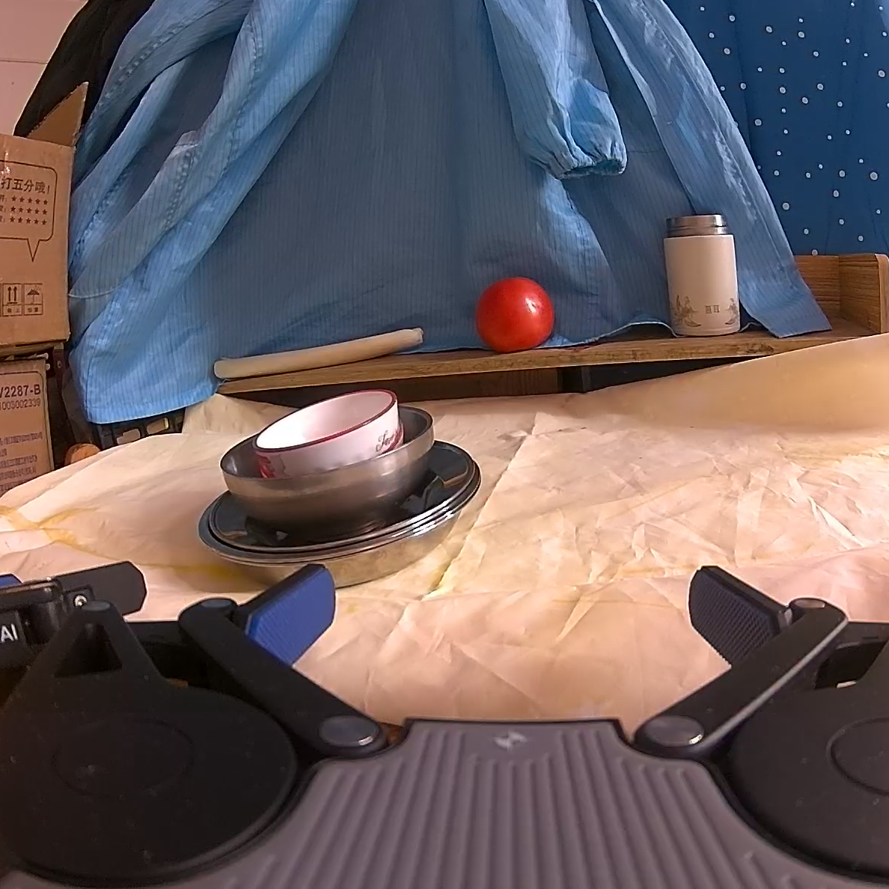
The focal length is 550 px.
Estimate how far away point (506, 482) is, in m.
0.364
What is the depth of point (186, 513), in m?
0.354
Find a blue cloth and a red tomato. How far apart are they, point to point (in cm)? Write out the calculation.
Blue cloth: pixel (349, 123), depth ≈ 51.6 cm
Red tomato: pixel (515, 316), depth ≈ 47.5 cm
Gap across the image ≈ 29.6 cm
Depth gap = 51.6 − 47.5 = 4.1 cm
Total distance = √(gap across the image² + depth gap²) = √(29.6² + 4.1²) = 29.9 cm
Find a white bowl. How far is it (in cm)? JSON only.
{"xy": [328, 447], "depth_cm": 26.6}
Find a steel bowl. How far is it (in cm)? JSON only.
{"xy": [353, 498], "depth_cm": 26.2}
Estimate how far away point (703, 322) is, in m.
0.459
